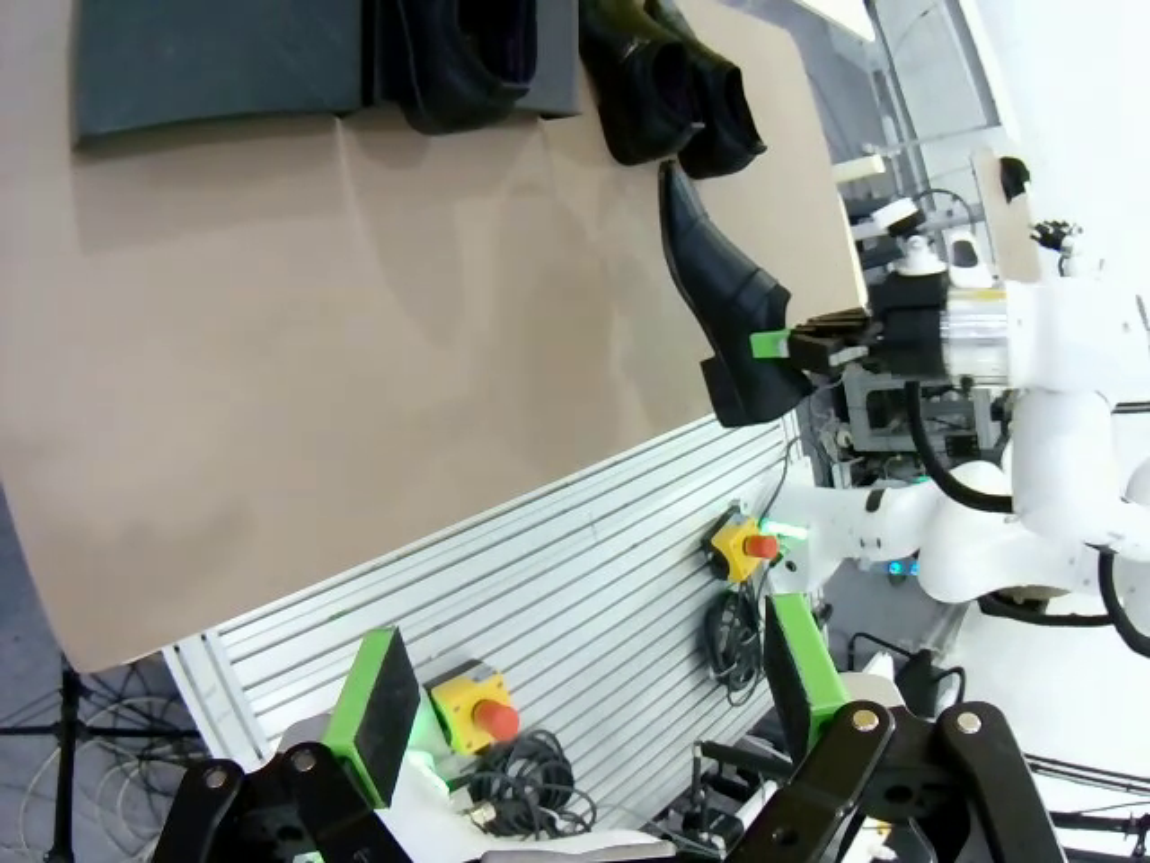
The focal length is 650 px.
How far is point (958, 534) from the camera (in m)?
0.791
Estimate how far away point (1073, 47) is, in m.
2.451
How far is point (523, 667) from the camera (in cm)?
76.5
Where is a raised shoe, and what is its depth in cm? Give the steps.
Pixel: (721, 286)
Opposite edges: (685, 302), (770, 274)
Span in the image = sqrt((770 - 685)^2 + (302 - 274)^2) = 89 px
Real span ≈ 8.8 cm
Depth = focal length * real span / span in the image = 650 * 8.8 / 89 = 64.3 cm
